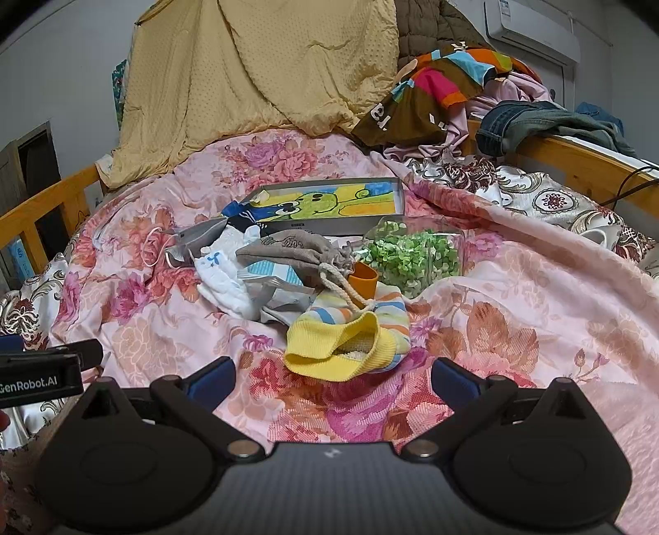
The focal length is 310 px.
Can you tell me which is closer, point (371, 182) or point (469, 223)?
point (469, 223)

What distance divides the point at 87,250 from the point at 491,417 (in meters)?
0.58

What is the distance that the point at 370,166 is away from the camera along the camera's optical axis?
0.83 m

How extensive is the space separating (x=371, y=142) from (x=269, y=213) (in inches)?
17.60

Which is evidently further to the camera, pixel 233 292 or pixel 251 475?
pixel 233 292

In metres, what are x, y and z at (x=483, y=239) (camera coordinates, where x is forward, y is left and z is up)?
(0.434, -0.233, 0.072)

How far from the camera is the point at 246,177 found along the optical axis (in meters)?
0.84

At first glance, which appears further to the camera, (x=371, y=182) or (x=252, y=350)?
(x=371, y=182)

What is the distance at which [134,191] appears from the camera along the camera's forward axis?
0.65 m

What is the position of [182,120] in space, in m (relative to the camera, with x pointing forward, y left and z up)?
(0.928, 0.570, 0.623)

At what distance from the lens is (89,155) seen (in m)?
1.12

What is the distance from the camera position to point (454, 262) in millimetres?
393

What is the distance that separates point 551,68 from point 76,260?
2.62 m

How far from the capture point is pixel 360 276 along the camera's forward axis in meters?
0.37

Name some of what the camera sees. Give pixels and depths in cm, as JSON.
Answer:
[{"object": "yellow-cuffed striped sock", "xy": [350, 333], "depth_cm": 25.9}]

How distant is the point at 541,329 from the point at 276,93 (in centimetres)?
111.7

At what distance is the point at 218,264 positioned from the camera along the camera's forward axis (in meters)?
0.38

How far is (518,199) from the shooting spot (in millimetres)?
458
